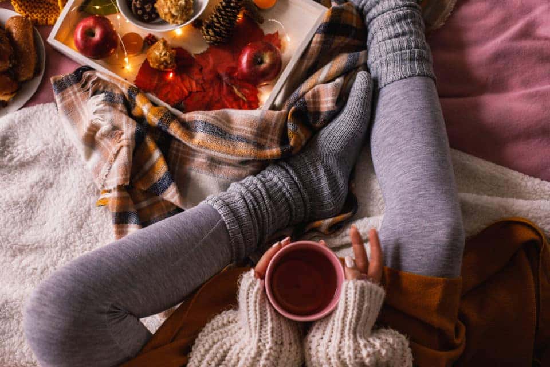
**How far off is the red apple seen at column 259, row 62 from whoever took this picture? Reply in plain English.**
The camera is 807 mm from the red apple seen at column 259, row 62.

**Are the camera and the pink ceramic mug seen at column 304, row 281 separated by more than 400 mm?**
Yes

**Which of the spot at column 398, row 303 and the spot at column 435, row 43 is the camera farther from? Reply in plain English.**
The spot at column 435, row 43 is more distant.

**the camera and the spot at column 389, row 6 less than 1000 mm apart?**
Yes

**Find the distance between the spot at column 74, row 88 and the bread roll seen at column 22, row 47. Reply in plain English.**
Somewhere around 123 mm.

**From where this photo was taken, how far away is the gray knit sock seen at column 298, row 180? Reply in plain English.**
The depth is 775 mm.

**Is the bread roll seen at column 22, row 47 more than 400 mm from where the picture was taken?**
Yes

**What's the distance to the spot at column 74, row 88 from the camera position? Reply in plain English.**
812 mm from the camera.

